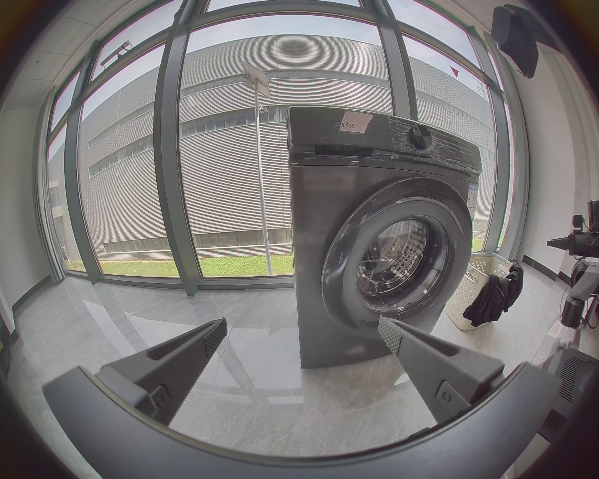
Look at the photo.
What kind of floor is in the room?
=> The room has a shiny grey tiled floor.
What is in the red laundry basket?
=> The basket is pale, not red; it holds dark cloth.
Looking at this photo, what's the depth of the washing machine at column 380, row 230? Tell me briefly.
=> 0.331m from the camera.
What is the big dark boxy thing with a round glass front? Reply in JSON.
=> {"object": "washing machine"}
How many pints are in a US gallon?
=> There are 8 US pints in a US gallon.
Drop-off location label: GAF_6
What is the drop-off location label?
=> GAF_6
